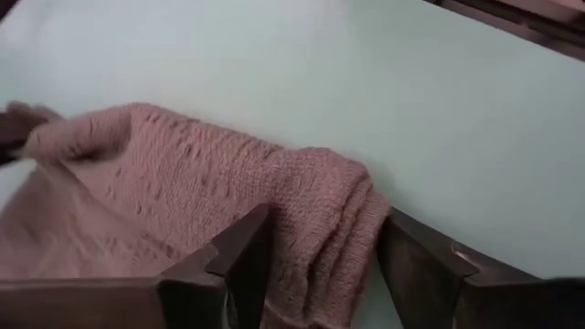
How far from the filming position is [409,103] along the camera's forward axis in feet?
0.356

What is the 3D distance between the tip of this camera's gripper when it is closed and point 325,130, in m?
0.036

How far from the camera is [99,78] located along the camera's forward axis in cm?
22.4

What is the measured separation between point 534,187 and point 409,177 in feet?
0.112

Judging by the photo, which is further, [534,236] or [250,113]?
[250,113]

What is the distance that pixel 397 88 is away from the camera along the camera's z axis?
0.368ft

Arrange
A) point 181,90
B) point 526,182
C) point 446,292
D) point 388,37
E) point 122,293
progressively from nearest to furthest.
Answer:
point 122,293, point 446,292, point 526,182, point 388,37, point 181,90

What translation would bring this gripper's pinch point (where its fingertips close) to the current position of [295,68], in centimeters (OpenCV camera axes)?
(-1.0, -6.5, 2.8)

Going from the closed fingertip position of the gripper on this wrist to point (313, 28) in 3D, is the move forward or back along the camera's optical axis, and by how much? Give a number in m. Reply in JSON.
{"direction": "forward", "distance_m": 0.030}

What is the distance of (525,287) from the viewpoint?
0.143 ft

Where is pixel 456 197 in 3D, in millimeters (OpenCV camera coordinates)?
(51, 10, 93)

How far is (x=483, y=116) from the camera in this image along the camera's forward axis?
0.316 ft

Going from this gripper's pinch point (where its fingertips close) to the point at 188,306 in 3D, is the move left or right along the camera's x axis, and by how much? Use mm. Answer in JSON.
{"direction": "left", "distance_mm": 26}

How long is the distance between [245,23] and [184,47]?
0.046 meters

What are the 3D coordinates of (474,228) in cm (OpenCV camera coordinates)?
(5.4, 1.8, 8.9)

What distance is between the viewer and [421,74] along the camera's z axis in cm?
10.9

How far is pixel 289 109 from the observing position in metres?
0.132

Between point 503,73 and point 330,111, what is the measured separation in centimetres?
6.0

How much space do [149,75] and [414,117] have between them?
16.9 centimetres

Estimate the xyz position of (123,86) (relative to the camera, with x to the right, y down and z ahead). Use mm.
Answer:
(-119, -56, 204)

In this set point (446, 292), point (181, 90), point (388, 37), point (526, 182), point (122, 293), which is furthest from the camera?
point (181, 90)

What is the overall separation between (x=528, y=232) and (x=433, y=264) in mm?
38

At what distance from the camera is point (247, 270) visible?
71 mm

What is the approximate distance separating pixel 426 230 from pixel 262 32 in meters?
0.126

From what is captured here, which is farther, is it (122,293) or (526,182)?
(526,182)

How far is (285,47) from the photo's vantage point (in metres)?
0.144

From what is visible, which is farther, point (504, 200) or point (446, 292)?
point (504, 200)
